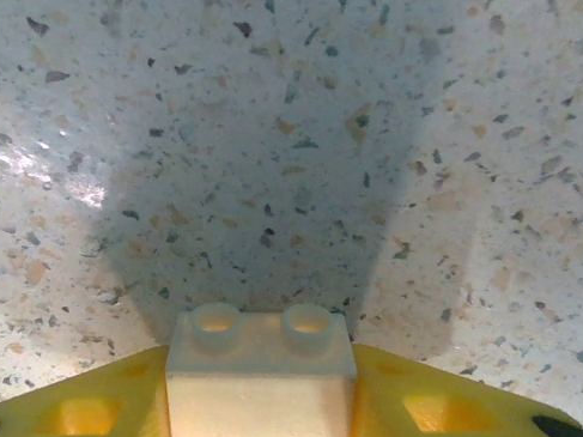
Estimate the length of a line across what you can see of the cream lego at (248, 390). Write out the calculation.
Actual span ~ 3.1 cm
Opposite edges: (166, 390), (353, 390)
Apparent span = 353 - 166 = 187 px
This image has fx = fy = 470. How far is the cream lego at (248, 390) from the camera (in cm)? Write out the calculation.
Depth = focal length * actual span / apparent span = 470 * 3.1 / 187 = 7.8 cm
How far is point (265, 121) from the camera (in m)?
0.07
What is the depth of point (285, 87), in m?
0.07
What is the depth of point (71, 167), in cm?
7.9
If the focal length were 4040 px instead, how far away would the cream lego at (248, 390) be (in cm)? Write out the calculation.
Depth = focal length * actual span / apparent span = 4040 * 3.1 / 187 = 67.0 cm
